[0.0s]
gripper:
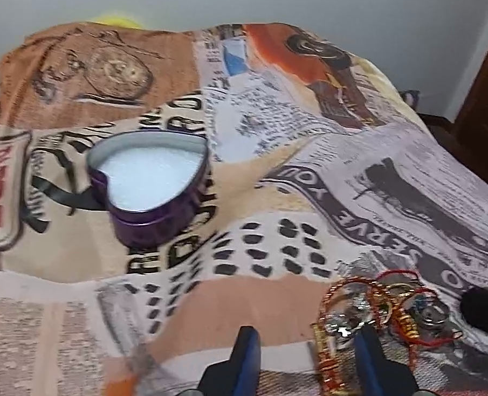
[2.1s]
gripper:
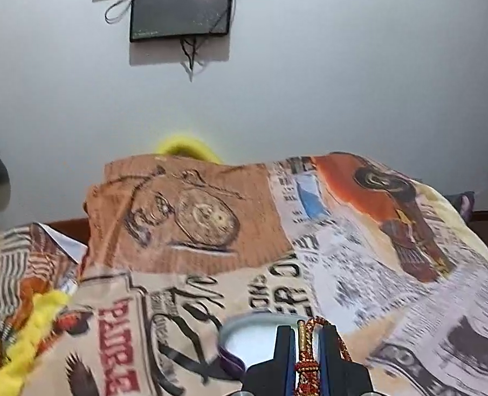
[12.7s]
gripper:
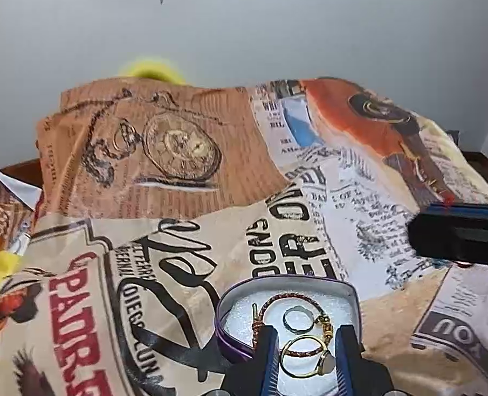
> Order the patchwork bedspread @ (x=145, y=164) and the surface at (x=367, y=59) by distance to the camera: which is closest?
The patchwork bedspread @ (x=145, y=164).
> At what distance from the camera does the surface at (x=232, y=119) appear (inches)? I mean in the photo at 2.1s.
55.9 inches.
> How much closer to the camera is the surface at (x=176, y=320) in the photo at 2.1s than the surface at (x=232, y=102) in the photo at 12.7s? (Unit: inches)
13.9 inches.
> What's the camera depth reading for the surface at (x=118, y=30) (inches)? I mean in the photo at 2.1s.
46.9 inches.
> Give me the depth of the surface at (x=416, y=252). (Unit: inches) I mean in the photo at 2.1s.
19.8 inches.
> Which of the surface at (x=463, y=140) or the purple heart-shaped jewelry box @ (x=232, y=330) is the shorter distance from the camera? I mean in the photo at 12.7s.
The purple heart-shaped jewelry box @ (x=232, y=330).
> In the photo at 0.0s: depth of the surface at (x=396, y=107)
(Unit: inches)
22.6 inches.
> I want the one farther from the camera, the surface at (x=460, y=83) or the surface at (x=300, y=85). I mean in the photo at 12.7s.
The surface at (x=460, y=83).
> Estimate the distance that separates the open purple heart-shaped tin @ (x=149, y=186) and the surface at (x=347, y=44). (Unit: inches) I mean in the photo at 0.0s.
62.8 inches.
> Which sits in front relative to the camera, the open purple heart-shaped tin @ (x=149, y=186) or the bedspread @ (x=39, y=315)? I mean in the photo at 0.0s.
The bedspread.
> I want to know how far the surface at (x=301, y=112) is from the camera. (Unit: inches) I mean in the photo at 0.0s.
13.9 inches.
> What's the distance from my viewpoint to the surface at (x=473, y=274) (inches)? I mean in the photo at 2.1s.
15.1 inches.
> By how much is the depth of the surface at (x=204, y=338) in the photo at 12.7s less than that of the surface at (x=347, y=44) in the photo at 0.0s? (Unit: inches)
50.6 inches.
